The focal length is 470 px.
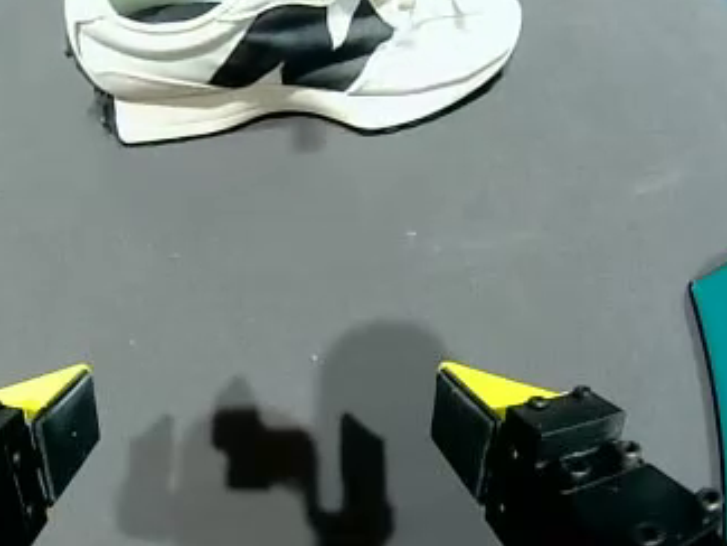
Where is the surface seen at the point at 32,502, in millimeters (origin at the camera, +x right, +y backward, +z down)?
(-61, -69, 49)

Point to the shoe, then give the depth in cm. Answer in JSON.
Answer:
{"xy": [300, 34], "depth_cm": 22.1}

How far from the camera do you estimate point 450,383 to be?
0.113 metres

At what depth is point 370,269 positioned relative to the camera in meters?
0.261

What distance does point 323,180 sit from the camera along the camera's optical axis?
274 mm

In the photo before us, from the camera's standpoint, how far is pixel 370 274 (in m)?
0.261

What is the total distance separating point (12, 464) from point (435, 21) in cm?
28.3

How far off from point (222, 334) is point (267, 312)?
27mm

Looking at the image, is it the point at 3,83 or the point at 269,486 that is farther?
the point at 3,83

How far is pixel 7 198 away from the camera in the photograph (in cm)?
24.5

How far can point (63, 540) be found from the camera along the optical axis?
0.192 m

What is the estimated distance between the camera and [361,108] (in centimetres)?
27.5

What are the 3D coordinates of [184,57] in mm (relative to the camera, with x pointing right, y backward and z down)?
(-88, -210, -109)

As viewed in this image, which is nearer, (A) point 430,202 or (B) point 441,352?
(B) point 441,352

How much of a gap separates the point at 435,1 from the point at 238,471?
0.922ft

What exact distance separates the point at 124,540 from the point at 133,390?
86 millimetres

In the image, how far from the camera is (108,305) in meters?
0.236

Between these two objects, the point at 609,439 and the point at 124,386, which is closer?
the point at 609,439
